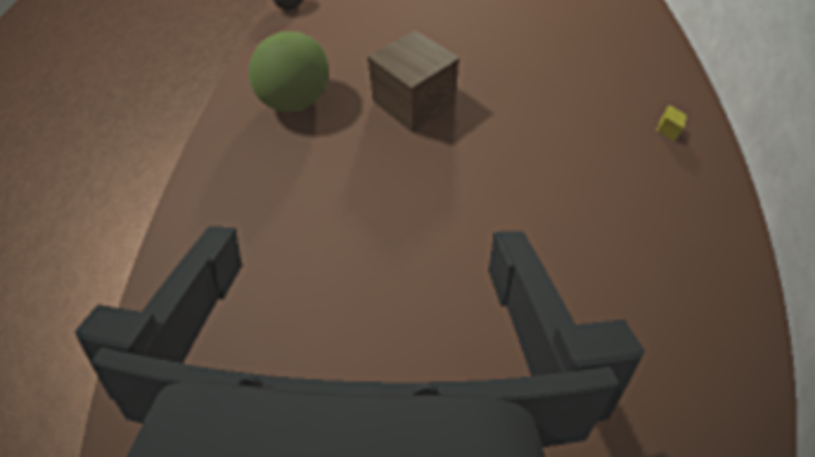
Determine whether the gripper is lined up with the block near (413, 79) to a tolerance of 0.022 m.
No.
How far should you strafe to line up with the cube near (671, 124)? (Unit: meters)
Something like 0.251 m right.
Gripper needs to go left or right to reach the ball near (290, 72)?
That's left.
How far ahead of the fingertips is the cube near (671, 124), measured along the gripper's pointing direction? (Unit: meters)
It's 0.167 m.
